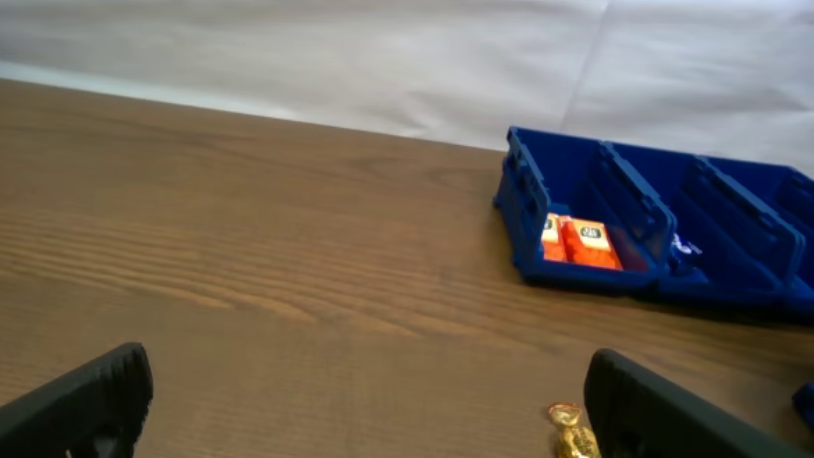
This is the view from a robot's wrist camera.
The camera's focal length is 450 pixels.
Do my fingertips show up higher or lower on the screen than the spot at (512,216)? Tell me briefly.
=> The fingertips are lower in the camera image.
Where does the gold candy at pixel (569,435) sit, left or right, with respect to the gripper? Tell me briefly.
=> To center on the gold candy at pixel (569,435), the arm must translate right.
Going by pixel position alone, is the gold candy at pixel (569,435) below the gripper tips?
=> Yes.
